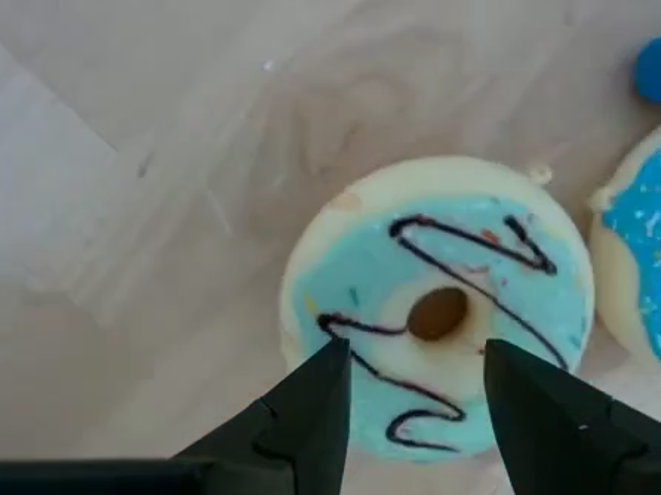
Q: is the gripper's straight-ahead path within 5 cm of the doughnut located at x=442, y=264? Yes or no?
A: Yes
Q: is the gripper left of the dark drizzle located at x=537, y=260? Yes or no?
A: Yes
